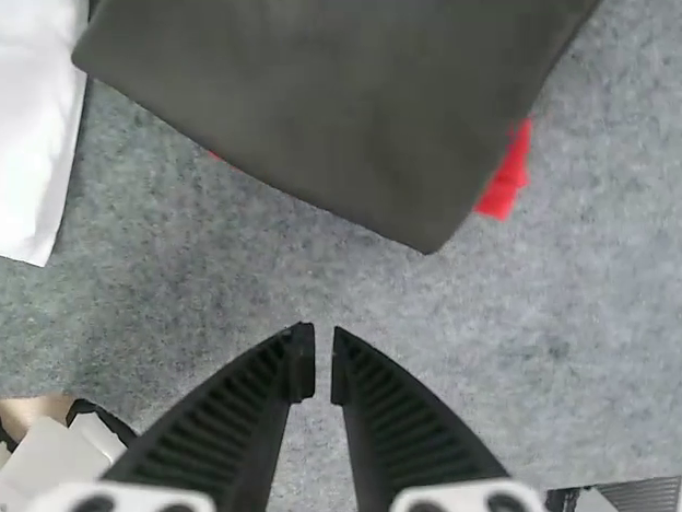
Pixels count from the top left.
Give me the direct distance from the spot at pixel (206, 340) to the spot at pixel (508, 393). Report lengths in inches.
Roughly 7.2 in

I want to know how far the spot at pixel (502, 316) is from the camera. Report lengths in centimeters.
Roughly 28.7 cm

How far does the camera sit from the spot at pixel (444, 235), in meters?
Roughly 0.187 m

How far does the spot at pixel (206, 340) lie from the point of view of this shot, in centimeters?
Roughly 26.0 cm

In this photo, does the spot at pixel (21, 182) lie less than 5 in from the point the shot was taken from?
No

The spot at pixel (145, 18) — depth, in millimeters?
Roughly 167 mm

